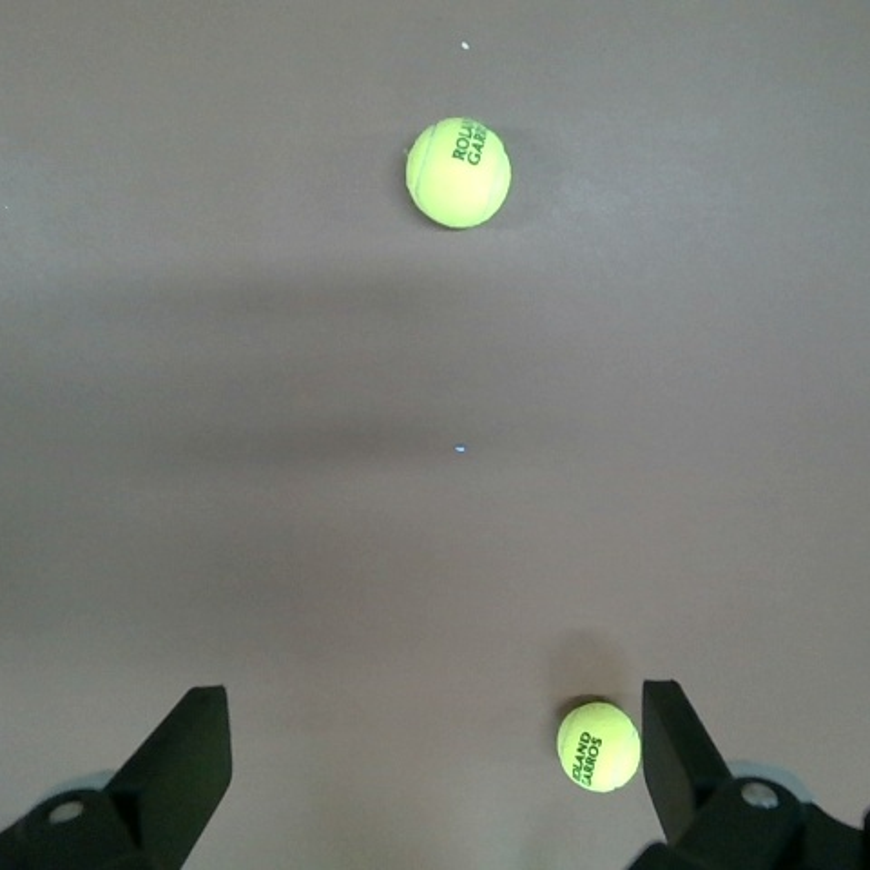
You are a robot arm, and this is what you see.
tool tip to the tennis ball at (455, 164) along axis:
29.2 cm
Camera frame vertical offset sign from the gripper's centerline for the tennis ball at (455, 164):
up
